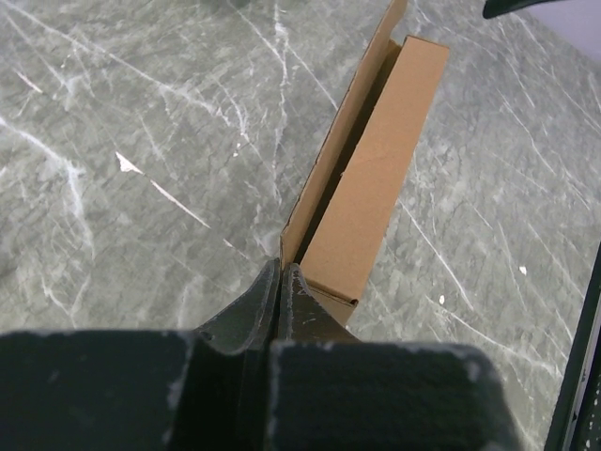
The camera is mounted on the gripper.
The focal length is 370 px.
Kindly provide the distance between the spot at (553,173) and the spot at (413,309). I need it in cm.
27.3

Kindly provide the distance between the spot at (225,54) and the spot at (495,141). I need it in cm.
32.0

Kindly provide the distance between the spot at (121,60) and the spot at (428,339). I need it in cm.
37.2

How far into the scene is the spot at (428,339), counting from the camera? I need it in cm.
31.2

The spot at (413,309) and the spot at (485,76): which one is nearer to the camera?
spot at (413,309)

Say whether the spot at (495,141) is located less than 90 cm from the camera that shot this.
yes

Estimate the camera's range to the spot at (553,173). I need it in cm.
43.6

